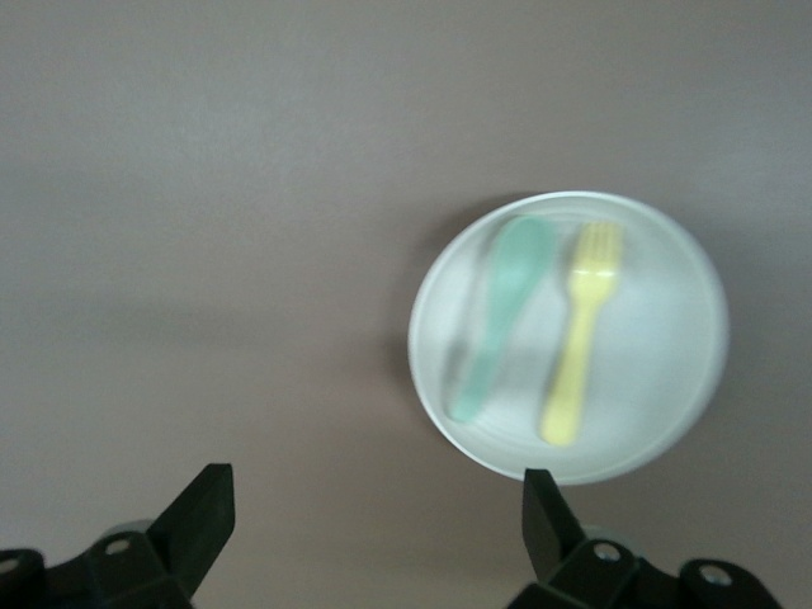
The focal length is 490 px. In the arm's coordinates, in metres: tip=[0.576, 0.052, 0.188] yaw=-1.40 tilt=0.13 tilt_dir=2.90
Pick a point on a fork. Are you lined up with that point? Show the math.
Fork: at (596, 260)
Spot straight below the gripper: (407, 350)
Offset right in the image ≈ 0.124 m
Offset up in the image ≈ 0.058 m
Image right, in the arm's axes = (cos(yaw), sin(yaw)) = (cos(-1.40), sin(-1.40)) = (0.170, -0.985)
Image up, in the arm's axes = (-sin(yaw), cos(yaw)) = (0.985, 0.170)
Move = offset right * image right + offset up * image up = 0.124 * (0.170, -0.985) + 0.058 * (0.985, 0.170) = (0.078, -0.112) m
Target = tip + move = (0.576, 0.052) + (0.078, -0.112) = (0.654, -0.060) m
Length of the move = sqrt(0.078^2 + (-0.112)^2) = 0.136 m
Lined up (within 0.02 m)? 0.136 >= 0.02, so no
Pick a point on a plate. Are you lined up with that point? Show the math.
Plate: at (661, 330)
Spot straight below the gripper: (407, 350)
Offset right in the image ≈ 0.173 m
Offset up in the image ≈ 0.009 m
Image right, in the arm's axes = (cos(yaw), sin(yaw)) = (cos(-1.40), sin(-1.40)) = (0.170, -0.985)
Image up, in the arm's axes = (-sin(yaw), cos(yaw)) = (0.985, 0.170)
Move = offset right * image right + offset up * image up = 0.173 * (0.170, -0.985) + 0.009 * (0.985, 0.170) = (0.038, -0.169) m
Target = tip + move = (0.576, 0.052) + (0.038, -0.169) = (0.614, -0.117) m
Length of the move = sqrt(0.038^2 + (-0.169)^2) = 0.173 m
Lined up (within 0.02 m)? 0.173 >= 0.02, so no
